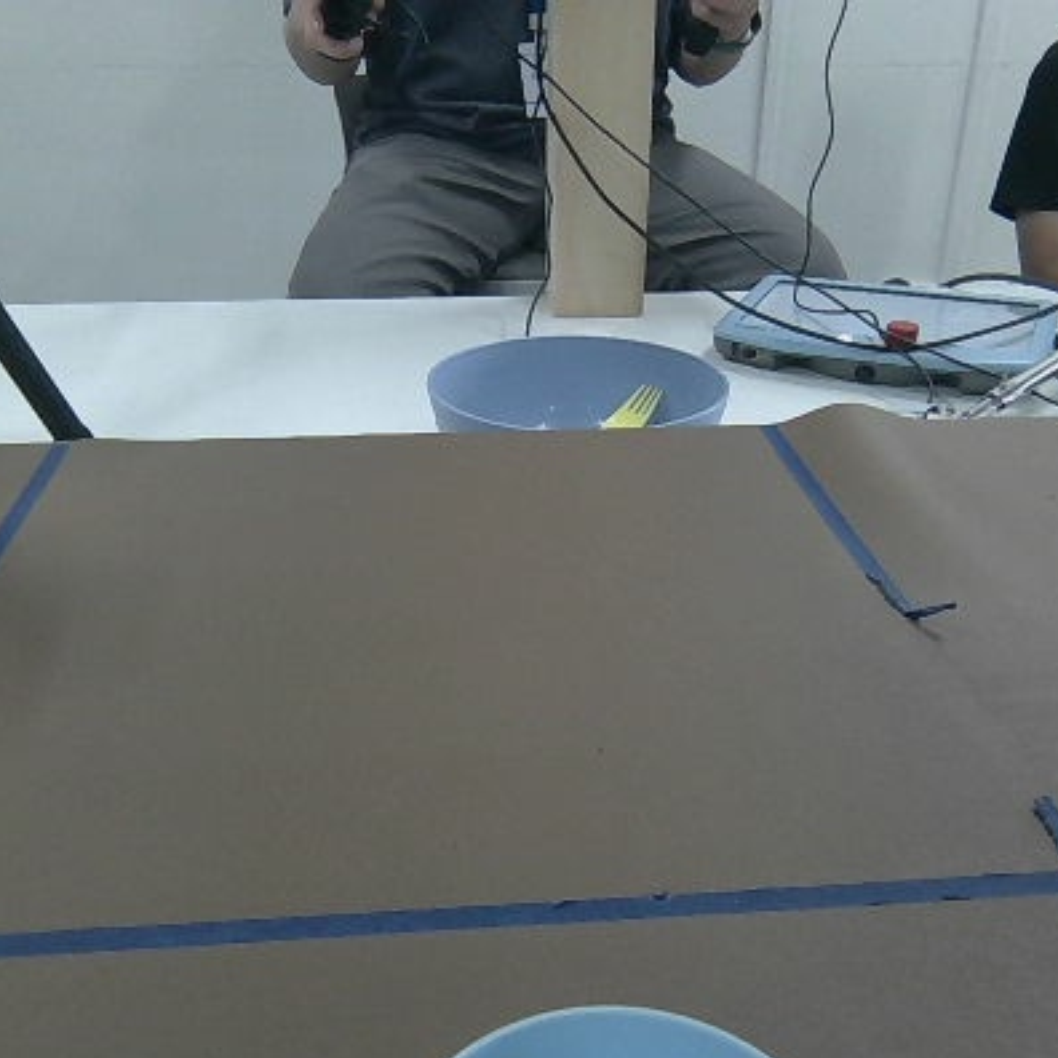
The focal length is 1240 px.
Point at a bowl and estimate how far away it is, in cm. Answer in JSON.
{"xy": [562, 380], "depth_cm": 87.6}
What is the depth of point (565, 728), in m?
0.45
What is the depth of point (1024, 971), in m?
0.35
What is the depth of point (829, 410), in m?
0.72
